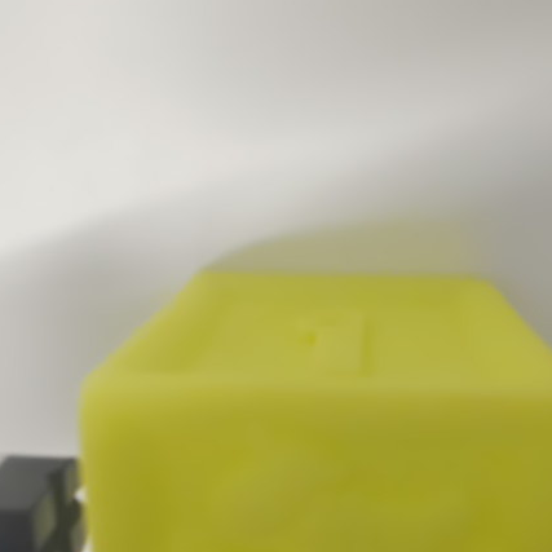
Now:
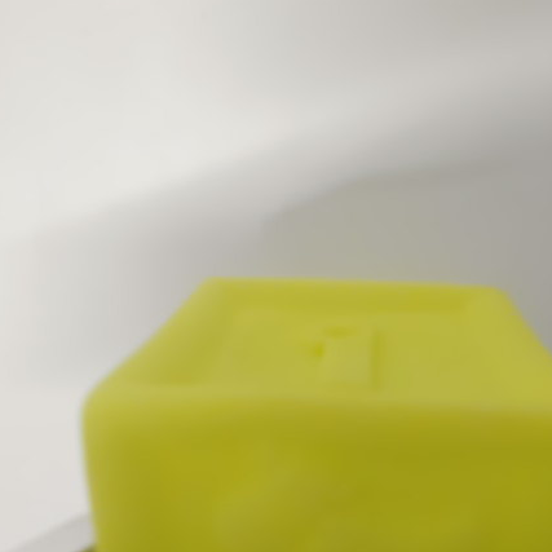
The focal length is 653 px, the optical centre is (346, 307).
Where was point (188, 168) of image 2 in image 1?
[125, 186]
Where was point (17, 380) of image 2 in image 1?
out of view
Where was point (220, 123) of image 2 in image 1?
[168, 124]
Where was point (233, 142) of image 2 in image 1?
[187, 151]
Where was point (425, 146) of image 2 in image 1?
[451, 156]
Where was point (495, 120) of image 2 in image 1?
[548, 121]
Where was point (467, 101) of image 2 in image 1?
[509, 94]
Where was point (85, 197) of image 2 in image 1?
out of view
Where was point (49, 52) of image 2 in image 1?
out of view
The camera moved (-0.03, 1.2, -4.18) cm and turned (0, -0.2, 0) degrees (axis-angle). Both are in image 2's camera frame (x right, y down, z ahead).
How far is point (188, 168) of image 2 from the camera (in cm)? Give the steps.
In image 1: (125, 186)
Lens distortion: small
Corrected for the turn = (125, 186) rotated by (0, 0.2, 0) degrees = (128, 186)
Disparity in x = 128 - 188 = -60 px
Pixels from centre = 128 - 346 = -218 px
Depth = (focal length * move right - pixels from centre * move ahead) / disparity = (653 * (-0.03) - (-218) * (-4.18)) / (-60) = (-19.59 - 911.24) / (-60) = -930.83 / (-60) = 15.5 cm
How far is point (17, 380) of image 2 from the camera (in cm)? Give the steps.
In image 1: out of view, so can't triangulate
Depth by eye ~ 17.1 cm
